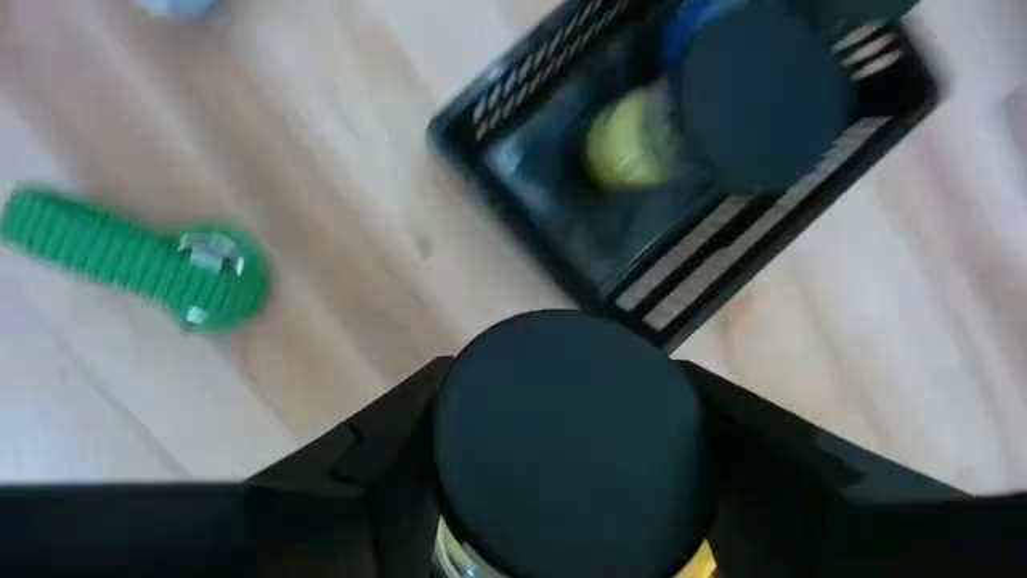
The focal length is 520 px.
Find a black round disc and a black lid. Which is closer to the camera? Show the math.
Black round disc: at (761, 79), depth ≈ 12.6 cm
Black lid: at (575, 498), depth ≈ 7.6 cm
Compare the depths: 7.6 < 12.6
Answer: black lid
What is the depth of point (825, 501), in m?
0.059
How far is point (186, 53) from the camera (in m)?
0.197
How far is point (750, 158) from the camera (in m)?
0.129
